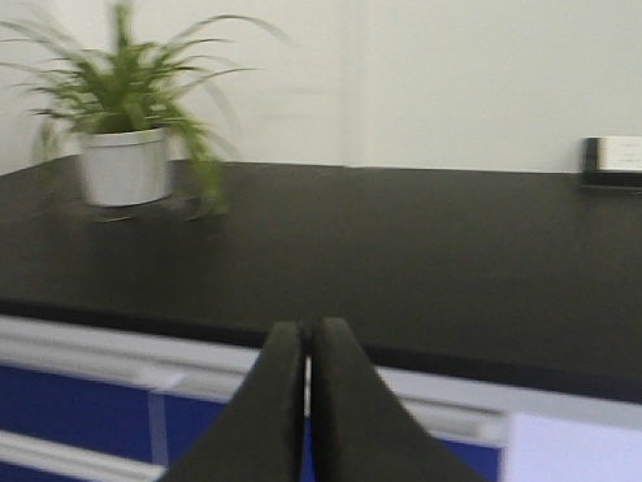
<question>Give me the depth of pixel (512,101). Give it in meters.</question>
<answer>Roughly 1.179 m</answer>
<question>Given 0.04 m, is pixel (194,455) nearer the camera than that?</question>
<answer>No</answer>
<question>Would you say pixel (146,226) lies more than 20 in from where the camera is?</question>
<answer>Yes</answer>
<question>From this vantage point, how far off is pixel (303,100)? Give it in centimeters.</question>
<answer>Roughly 128.8 cm</answer>
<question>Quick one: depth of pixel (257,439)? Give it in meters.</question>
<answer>Roughly 0.079 m</answer>
